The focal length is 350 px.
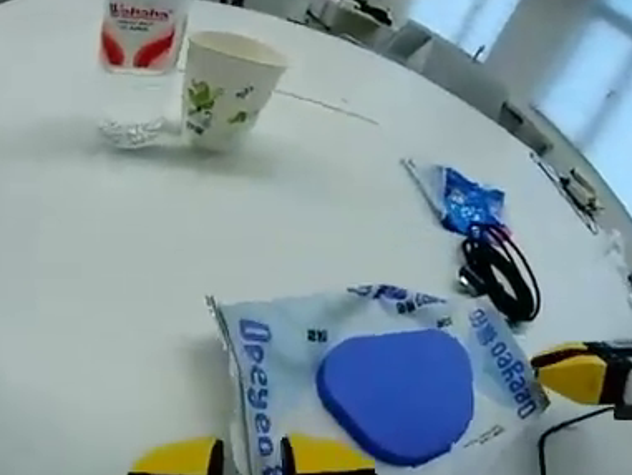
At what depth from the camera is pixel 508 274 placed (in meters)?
0.335

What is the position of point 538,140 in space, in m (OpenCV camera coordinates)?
(1.534, -0.696, 1.979)

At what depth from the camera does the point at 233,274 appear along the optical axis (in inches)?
7.30

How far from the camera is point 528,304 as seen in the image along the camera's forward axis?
303mm

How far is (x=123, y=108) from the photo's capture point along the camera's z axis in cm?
19.7

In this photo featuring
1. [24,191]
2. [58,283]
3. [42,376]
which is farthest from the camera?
[24,191]

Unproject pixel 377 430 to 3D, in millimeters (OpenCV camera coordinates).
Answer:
(32, 88, 145)

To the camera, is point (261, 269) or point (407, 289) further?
point (407, 289)

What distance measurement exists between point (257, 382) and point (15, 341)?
11.2cm

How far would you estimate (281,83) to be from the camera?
1.369 ft

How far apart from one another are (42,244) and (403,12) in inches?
186.79

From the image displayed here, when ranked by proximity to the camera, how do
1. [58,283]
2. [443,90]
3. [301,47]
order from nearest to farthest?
1. [58,283]
2. [301,47]
3. [443,90]

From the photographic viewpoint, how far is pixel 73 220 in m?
0.162

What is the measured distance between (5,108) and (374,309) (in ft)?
1.101

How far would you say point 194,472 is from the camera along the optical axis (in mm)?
76

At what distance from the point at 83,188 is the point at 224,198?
0.304ft

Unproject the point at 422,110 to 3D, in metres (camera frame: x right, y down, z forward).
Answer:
(0.217, -0.253, 0.647)

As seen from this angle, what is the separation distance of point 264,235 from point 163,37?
5.50 inches

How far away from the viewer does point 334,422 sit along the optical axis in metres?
0.144

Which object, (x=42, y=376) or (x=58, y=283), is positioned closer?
(x=42, y=376)

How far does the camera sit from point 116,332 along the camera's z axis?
134 millimetres

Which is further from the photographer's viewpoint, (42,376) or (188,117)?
(188,117)

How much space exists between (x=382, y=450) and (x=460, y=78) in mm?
1596
